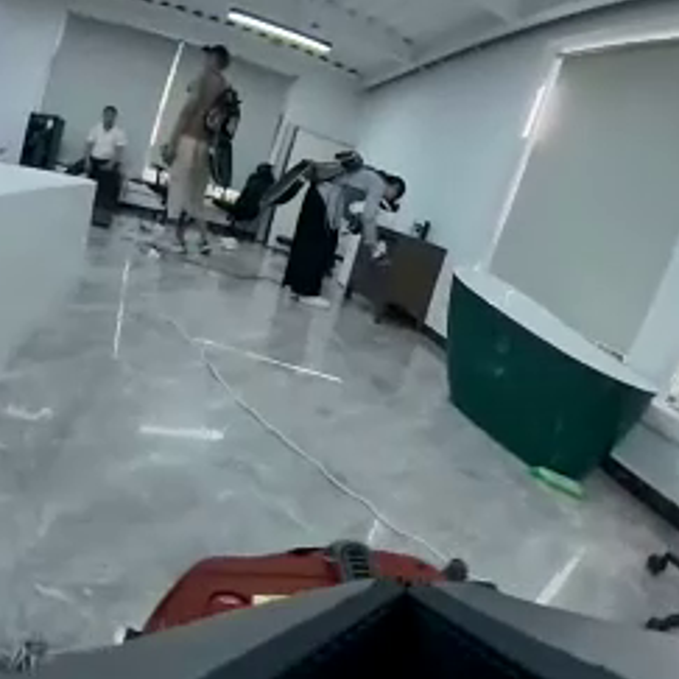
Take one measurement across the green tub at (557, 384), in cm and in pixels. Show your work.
Actual size ≈ 97.5 cm
Opposite edges: (447, 326), (616, 440)
Size in the image = √((616 − 447)² + (440 − 326)²) = 204 px
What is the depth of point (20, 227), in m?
1.012
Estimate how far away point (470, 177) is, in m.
3.459
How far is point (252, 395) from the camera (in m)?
1.546
